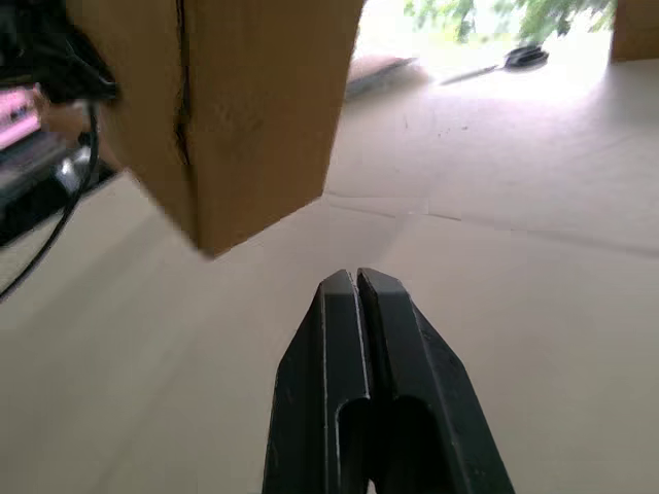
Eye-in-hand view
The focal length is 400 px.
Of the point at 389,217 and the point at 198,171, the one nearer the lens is the point at 198,171.
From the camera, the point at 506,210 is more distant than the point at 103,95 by 0.128 meters.
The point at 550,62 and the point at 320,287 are 0.505 meters apart.
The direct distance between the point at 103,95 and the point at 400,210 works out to 0.220 meters.
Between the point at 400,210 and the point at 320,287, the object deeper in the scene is the point at 400,210.
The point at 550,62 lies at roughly 0.459 meters from the camera.
